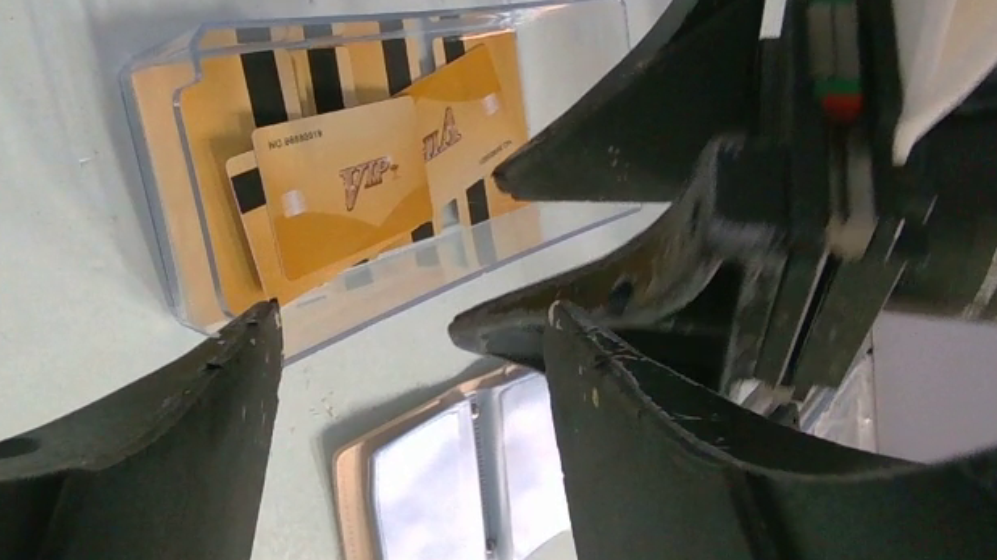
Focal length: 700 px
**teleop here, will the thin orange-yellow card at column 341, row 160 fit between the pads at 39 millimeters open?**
no

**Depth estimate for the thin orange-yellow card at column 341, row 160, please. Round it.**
10 inches

